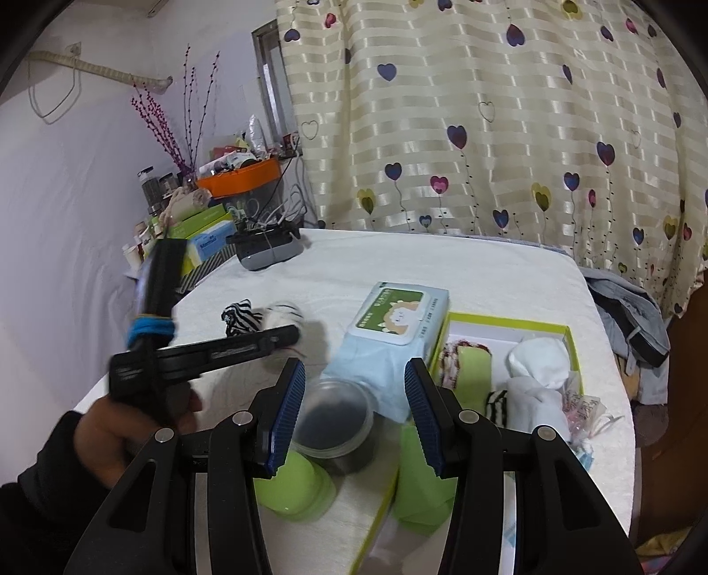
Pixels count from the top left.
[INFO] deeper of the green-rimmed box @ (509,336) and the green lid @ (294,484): the green-rimmed box
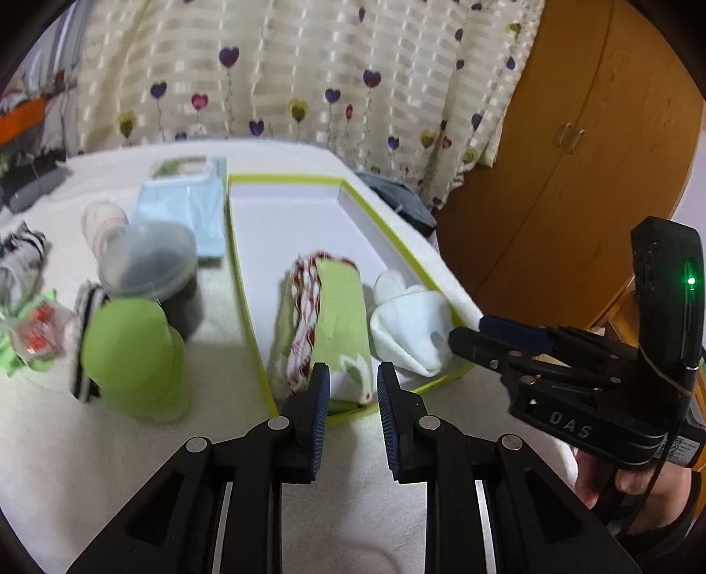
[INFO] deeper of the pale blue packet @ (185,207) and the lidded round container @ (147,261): the pale blue packet
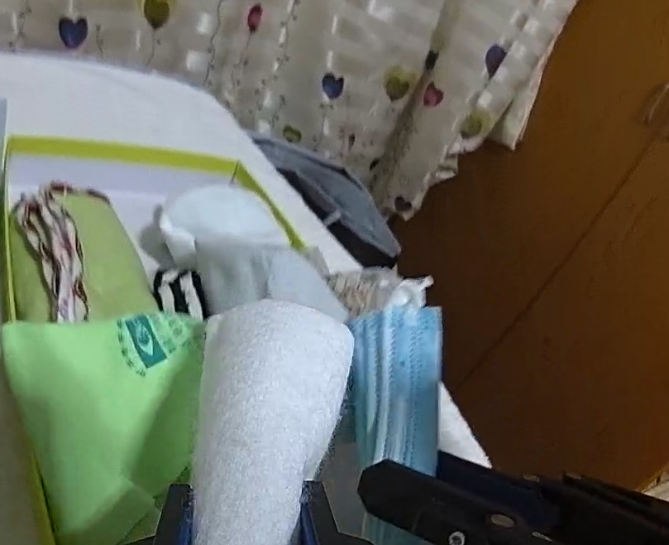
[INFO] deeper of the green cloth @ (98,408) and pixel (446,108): pixel (446,108)
